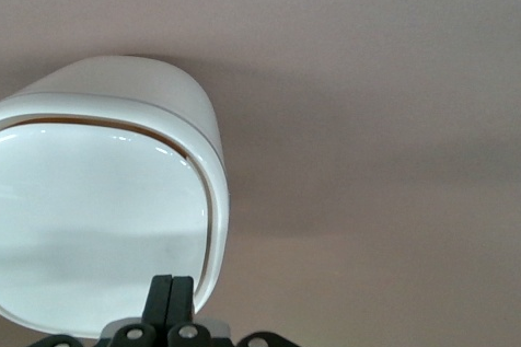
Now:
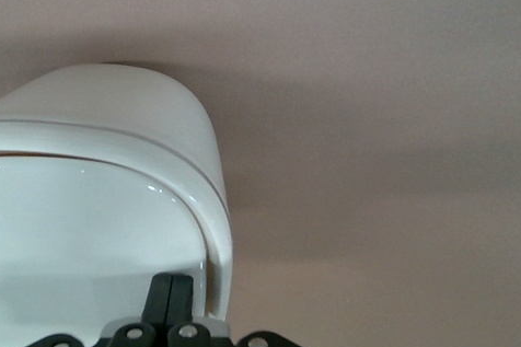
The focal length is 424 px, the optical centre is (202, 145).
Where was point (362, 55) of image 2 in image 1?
[344, 48]
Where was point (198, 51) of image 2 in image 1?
[202, 46]
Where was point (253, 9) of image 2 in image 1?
[249, 9]
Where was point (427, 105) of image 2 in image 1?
[402, 93]
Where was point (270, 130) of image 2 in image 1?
[265, 115]
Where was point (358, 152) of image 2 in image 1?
[343, 135]
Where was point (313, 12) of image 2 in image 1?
[301, 11]
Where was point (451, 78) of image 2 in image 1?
[422, 68]
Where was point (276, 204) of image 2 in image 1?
[271, 182]
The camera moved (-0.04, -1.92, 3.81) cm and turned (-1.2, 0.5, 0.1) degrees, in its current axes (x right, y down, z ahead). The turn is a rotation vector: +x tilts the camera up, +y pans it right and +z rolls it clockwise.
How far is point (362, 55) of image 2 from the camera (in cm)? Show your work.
Same point in image 1: (344, 48)
Lens distortion: small
With the camera's turn undone = (344, 48) rotated by (1.2, -0.5, -0.1) degrees = (340, 39)
Disparity in x = 340 - 362 = -22 px
Pixels from centre = 340 - 202 = 138 px
Depth = (focal length * move right - pixels from centre * move ahead) / disparity = (424 * (-0.04) - 138 * 3.81) / (-22) = (-16.96 - 525.78) / (-22) = -542.74 / (-22) = 24.7 cm
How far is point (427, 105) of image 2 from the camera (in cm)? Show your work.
Same point in image 1: (402, 93)
Lens distortion: small
With the camera's turn undone = (402, 93) rotated by (1.2, -0.5, -0.1) degrees = (398, 84)
Disparity in x = 398 - 427 = -29 px
Pixels from centre = 398 - 202 = 196 px
Depth = (focal length * move right - pixels from centre * move ahead) / disparity = (424 * (-0.04) - 196 * 3.81) / (-29) = (-16.96 - 746.76) / (-29) = -763.72 / (-29) = 26.3 cm
